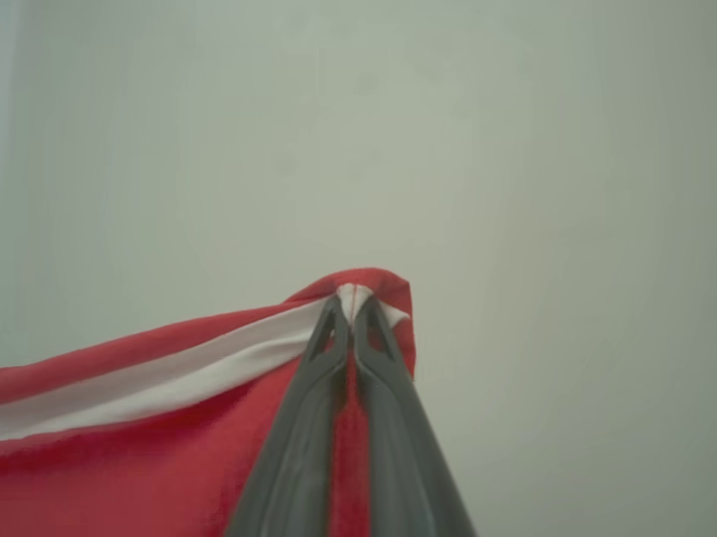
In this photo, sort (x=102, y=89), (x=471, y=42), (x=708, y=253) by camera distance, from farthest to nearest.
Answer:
(x=102, y=89) > (x=471, y=42) > (x=708, y=253)

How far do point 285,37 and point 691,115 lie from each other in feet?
1.717

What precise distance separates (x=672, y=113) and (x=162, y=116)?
66.8cm

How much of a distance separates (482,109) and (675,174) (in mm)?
240

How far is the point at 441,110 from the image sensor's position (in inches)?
19.07

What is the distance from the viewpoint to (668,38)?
42.9 cm

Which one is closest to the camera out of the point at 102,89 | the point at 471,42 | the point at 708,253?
the point at 708,253

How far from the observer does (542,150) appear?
1.498 feet

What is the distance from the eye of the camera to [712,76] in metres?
0.414

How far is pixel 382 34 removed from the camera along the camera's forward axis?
20.06 inches

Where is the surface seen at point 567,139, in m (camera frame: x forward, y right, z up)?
(0.448, 0.256, 0.158)

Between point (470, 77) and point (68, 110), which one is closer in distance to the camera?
point (470, 77)

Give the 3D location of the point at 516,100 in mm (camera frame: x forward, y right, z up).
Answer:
(465, 198, 211)

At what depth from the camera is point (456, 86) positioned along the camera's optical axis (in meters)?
0.483

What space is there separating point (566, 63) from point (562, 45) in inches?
1.04

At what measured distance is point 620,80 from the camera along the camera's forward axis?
1.434 ft

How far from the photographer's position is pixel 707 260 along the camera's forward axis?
0.399m

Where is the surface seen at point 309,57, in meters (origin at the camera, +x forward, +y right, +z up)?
(0.521, -0.067, 0.290)

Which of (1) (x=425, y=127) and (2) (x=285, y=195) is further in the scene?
(2) (x=285, y=195)

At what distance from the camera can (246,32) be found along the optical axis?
541 mm

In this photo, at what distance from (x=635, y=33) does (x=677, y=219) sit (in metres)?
0.234

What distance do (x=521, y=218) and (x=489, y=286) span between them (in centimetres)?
9.6
